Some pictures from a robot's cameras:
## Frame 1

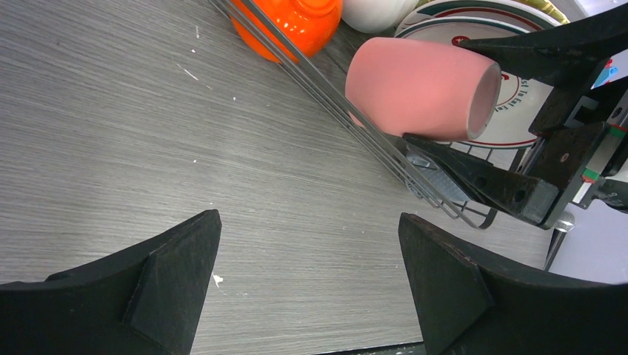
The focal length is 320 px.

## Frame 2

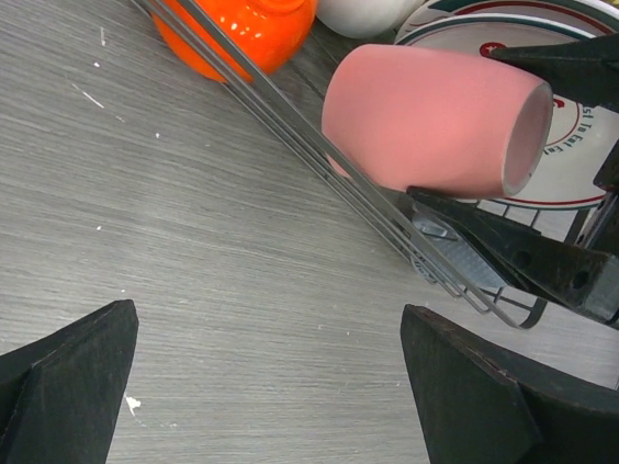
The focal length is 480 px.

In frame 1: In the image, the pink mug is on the right.
